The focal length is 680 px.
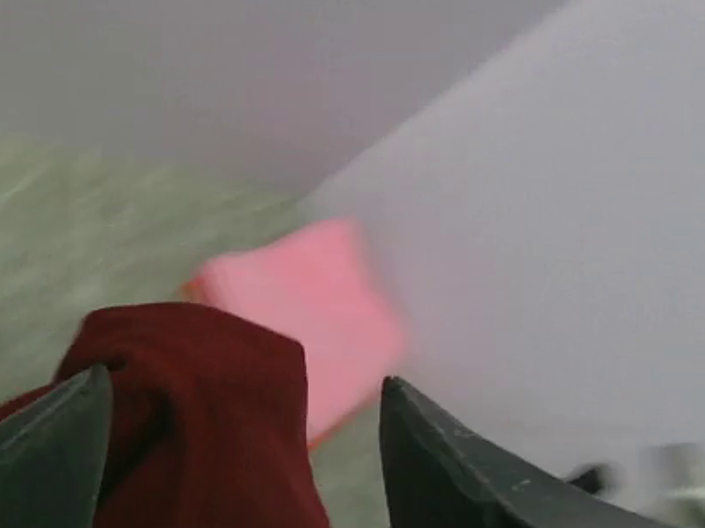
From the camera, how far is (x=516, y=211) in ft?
2.65

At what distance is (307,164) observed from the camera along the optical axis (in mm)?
893

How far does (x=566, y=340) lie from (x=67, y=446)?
2.349 feet

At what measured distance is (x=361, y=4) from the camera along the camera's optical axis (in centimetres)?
65.2

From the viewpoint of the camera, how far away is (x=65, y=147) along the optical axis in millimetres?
634

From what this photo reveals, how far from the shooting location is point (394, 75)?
781 mm

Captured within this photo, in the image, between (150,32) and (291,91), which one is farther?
(291,91)

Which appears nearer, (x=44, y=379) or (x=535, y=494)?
(x=535, y=494)

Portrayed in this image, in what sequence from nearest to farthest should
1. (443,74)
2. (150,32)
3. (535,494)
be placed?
1. (535,494)
2. (150,32)
3. (443,74)

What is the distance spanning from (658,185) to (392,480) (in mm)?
676

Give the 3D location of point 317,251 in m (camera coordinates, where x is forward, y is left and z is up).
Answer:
(0.810, 0.043, 0.014)

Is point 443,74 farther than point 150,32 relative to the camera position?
Yes

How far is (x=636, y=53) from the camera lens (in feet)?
2.46

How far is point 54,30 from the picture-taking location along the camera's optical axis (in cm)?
53.0

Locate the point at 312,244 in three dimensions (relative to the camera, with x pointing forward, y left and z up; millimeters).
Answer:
(809, 49, 22)

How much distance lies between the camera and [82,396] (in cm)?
12.1

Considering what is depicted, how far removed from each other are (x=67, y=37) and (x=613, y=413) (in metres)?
0.64

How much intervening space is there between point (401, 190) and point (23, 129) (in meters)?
0.47

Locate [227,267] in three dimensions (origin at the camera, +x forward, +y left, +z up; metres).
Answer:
(0.664, 0.124, -0.004)

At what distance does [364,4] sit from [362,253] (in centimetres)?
34.9

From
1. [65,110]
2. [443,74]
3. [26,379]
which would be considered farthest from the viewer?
[443,74]

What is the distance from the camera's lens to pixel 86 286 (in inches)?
22.69

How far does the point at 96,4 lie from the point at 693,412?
2.162ft
